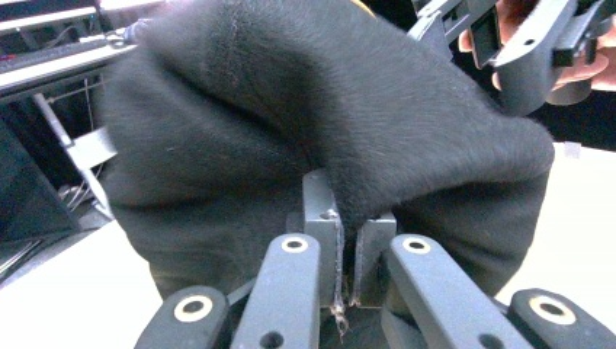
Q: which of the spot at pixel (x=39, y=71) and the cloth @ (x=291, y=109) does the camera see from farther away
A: The spot at pixel (x=39, y=71) is the more distant one.
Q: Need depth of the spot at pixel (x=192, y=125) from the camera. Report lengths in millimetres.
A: The depth is 98 millimeters.
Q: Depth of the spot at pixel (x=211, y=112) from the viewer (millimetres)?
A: It's roughly 100 millimeters from the lens.
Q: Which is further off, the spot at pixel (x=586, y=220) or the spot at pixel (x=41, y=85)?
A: That would be the spot at pixel (x=41, y=85).
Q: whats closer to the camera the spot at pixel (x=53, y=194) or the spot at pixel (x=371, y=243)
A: The spot at pixel (x=371, y=243) is nearer.
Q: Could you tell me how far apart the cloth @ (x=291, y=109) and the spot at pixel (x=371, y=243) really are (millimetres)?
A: 46 millimeters
